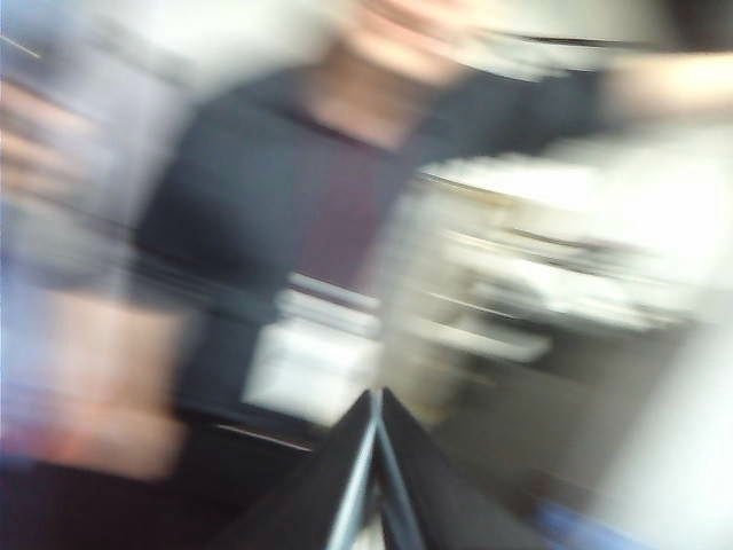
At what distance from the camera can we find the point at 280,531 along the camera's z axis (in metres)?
0.059

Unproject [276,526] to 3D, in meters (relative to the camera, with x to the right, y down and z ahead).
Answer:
(-0.011, 0.029, 0.060)

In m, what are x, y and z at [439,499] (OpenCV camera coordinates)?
(0.008, 0.029, 0.068)

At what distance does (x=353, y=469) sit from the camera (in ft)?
0.243

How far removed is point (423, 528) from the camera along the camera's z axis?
63 millimetres

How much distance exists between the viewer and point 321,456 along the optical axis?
7.6 centimetres

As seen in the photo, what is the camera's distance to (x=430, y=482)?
71 millimetres

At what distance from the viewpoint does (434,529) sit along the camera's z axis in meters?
0.062

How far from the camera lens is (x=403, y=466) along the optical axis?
0.075 meters

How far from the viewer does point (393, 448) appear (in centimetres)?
8.0

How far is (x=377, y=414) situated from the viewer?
0.294 feet
